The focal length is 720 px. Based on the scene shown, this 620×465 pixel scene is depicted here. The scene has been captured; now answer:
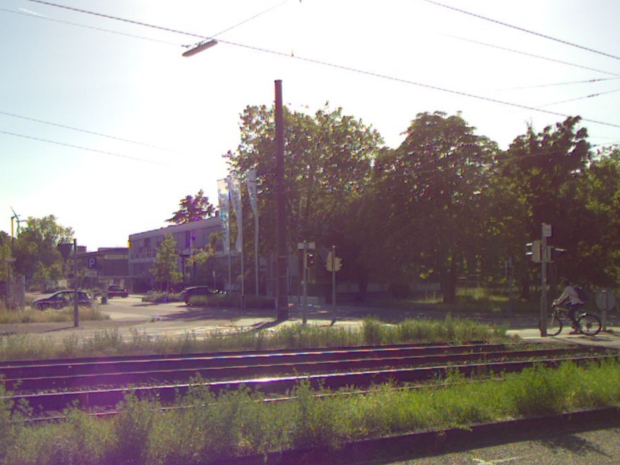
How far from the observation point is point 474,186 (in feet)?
173

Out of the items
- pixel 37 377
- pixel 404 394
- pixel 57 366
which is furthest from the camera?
pixel 57 366

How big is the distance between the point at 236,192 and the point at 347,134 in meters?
11.9

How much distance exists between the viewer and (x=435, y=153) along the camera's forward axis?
4961 cm

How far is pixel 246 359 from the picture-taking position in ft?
45.2

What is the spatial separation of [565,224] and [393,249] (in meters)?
10.3

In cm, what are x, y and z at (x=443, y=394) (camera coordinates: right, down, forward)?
(131, 159, 765)

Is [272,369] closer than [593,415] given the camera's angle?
No

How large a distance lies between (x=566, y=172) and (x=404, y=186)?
37.0ft

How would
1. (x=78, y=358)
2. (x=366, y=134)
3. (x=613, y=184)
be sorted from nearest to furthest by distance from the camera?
(x=78, y=358) < (x=613, y=184) < (x=366, y=134)

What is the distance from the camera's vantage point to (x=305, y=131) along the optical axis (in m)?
64.1

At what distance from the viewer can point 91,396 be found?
337 inches

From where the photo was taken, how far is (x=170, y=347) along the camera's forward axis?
45.2 ft

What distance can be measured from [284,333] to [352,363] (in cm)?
385

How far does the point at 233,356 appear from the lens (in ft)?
45.1

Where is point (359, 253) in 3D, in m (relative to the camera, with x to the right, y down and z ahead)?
(3.18, 1.41, 51.39)

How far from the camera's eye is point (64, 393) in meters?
8.36

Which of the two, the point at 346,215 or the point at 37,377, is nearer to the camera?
the point at 37,377

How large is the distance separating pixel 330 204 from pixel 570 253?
20.1 meters

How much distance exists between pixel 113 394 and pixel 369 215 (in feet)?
138

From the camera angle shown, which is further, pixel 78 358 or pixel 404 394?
pixel 78 358

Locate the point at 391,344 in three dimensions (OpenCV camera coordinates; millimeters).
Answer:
(1759, 2427, 16789)

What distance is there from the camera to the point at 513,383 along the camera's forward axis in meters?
8.20
